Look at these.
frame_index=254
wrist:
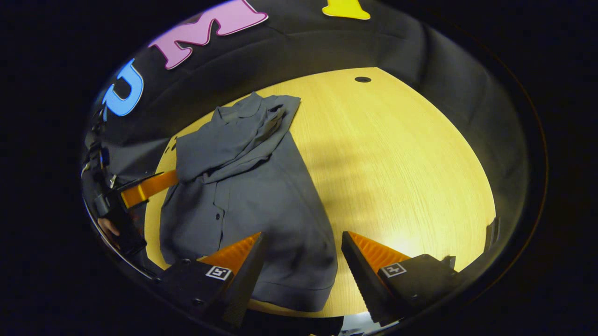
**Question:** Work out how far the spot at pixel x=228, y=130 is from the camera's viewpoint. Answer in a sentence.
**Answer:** It's about 39.4 cm away.

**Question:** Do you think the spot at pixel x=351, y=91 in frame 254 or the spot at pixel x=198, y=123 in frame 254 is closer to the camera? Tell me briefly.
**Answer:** The spot at pixel x=351, y=91 in frame 254.

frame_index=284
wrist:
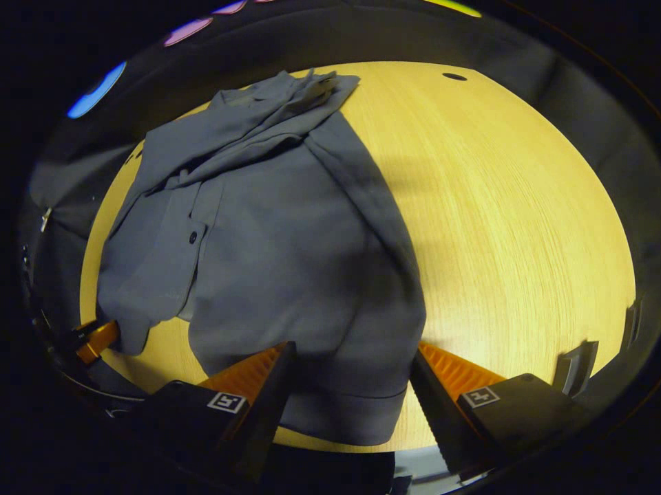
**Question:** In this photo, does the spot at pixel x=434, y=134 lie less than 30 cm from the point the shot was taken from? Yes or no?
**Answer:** Yes

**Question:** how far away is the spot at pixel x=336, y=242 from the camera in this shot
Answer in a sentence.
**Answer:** That's 16.0 cm.

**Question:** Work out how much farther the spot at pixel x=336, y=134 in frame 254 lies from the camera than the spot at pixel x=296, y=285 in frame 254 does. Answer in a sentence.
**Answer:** It's 13.1 cm deeper.

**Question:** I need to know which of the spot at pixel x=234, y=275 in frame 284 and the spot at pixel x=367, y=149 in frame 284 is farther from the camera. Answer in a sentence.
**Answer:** The spot at pixel x=367, y=149 in frame 284 lies farther out.

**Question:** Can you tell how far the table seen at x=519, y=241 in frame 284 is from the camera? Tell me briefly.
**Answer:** Depth: 13.5 cm.

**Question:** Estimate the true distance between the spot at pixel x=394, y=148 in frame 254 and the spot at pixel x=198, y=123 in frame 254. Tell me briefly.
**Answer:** Just about 73.2 cm.

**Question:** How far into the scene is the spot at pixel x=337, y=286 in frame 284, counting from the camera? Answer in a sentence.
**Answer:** Its depth is about 14.6 cm.

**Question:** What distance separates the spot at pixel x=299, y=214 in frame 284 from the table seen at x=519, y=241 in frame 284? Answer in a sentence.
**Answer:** My estimate is 19.1 cm.

